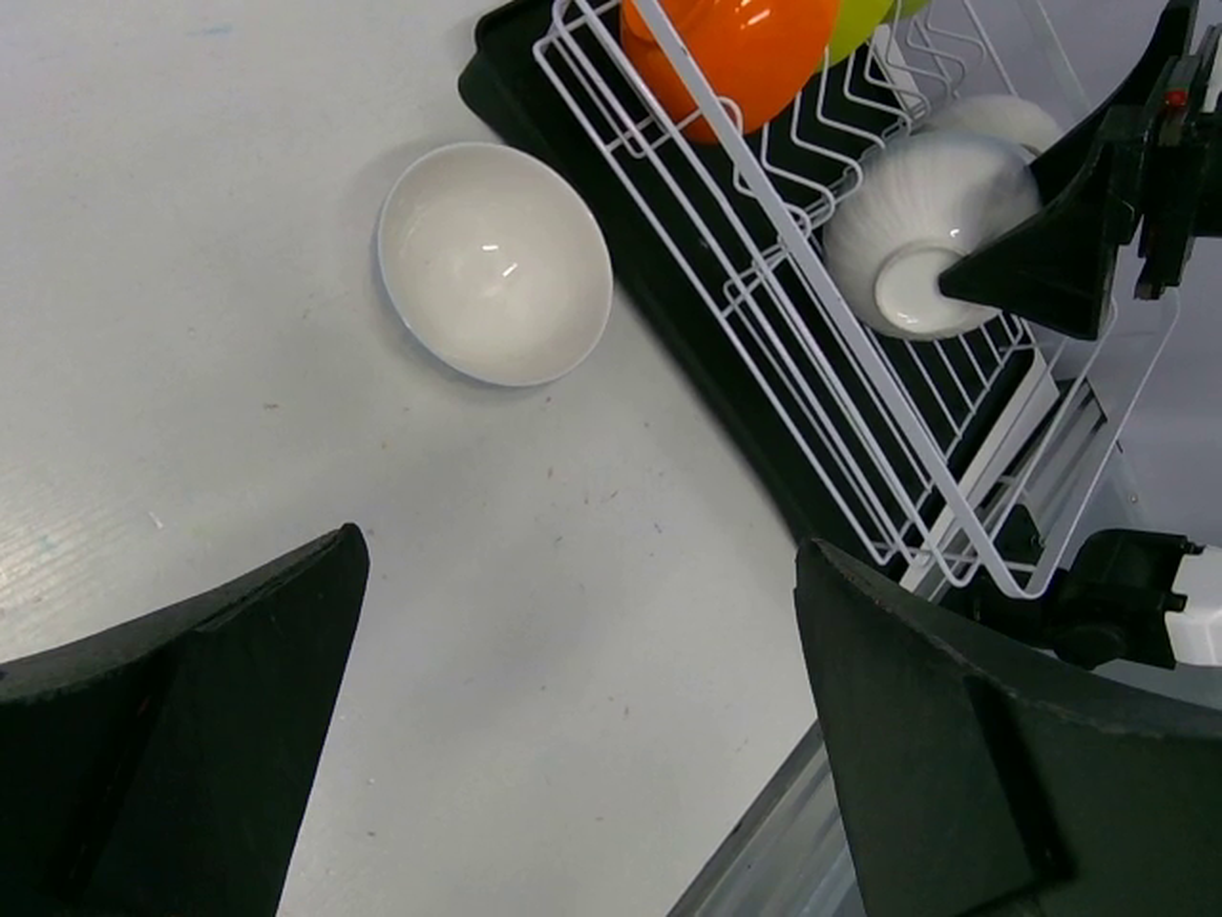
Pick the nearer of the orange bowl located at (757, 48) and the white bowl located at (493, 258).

the orange bowl

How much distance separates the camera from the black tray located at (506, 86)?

about 381 mm

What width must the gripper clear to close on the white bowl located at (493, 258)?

about 116 mm

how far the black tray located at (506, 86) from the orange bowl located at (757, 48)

about 127 mm

